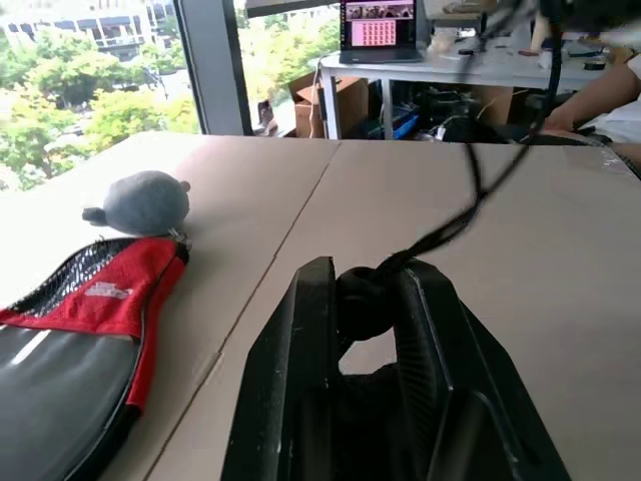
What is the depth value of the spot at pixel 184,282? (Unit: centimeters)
It's about 33.4 cm away.
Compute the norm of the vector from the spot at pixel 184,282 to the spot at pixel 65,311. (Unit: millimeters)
Best guess: 88 mm.
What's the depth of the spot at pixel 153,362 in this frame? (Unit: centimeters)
25.9 cm from the camera.
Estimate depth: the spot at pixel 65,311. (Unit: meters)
The depth is 0.280 m.
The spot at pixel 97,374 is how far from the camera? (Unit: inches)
It's about 9.5 in away.
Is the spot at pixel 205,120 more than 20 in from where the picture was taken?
yes
